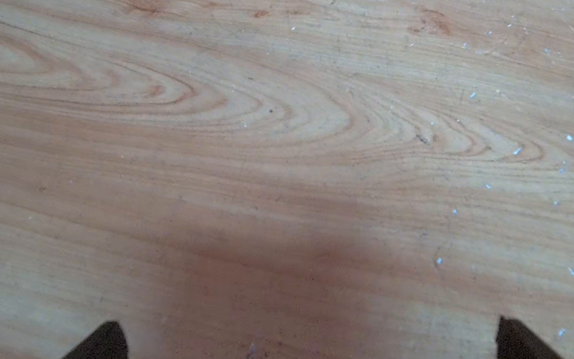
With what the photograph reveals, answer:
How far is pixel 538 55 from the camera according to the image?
21.8cm

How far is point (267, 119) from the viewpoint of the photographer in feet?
0.644

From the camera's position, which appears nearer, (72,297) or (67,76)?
(72,297)

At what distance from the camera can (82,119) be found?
0.195 m

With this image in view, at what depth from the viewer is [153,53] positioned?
0.698ft

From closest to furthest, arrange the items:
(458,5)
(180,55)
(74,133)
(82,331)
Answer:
(82,331) < (74,133) < (180,55) < (458,5)

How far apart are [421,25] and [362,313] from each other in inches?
6.55

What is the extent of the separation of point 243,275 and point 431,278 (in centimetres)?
8.0

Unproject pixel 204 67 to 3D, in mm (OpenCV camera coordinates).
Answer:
(-46, -60, 209)

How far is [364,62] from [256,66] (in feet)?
0.208

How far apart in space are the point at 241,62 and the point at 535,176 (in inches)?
6.52

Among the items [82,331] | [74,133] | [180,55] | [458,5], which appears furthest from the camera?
[458,5]

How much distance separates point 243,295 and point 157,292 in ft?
0.112

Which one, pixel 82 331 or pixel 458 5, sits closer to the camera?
pixel 82 331

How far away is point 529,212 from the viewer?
0.177m

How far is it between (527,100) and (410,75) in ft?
0.222

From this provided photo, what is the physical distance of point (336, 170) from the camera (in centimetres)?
18.5

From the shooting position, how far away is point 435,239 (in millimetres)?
172

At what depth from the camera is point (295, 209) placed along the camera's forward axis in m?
0.177

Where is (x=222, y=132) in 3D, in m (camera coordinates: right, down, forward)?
(-0.032, -0.023, 0.193)

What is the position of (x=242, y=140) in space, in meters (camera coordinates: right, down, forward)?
(-0.022, -0.019, 0.191)

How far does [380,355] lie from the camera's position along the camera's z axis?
0.505 ft
